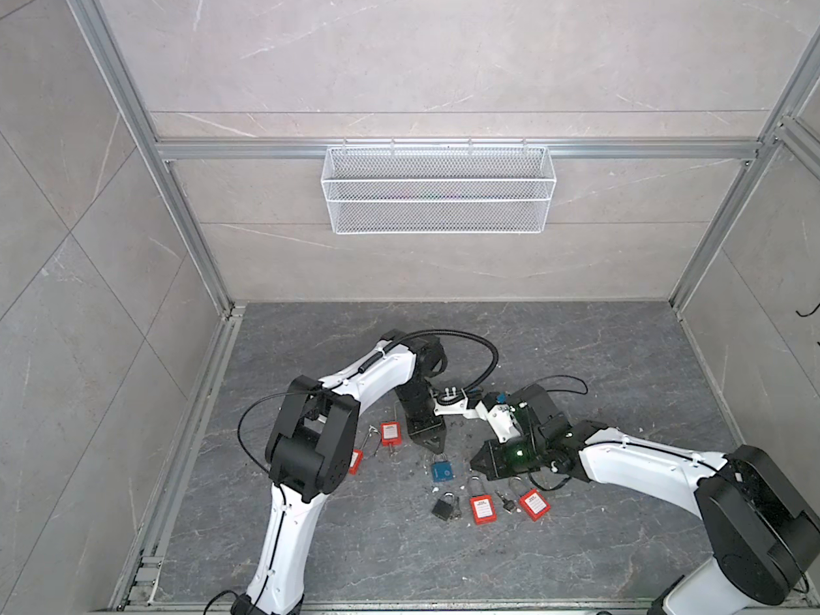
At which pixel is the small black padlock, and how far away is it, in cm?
(443, 507), 89.2 cm
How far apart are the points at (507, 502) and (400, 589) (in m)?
0.247
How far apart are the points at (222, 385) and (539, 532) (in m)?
0.747
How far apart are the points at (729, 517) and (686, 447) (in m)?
0.582
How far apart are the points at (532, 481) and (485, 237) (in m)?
0.587
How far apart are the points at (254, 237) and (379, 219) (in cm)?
33.4
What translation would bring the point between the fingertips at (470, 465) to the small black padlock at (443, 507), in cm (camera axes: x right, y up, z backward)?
-4.9, -8.2, -0.9
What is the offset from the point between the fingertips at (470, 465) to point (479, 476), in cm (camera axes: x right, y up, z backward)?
2.2, -3.4, -4.7
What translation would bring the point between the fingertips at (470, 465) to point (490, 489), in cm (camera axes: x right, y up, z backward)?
4.1, -5.5, -3.3
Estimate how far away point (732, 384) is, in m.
1.092
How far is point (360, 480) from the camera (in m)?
0.929
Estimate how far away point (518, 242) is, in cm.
113.3
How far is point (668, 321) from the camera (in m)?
1.207
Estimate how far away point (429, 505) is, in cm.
89.9
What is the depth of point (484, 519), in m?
0.872
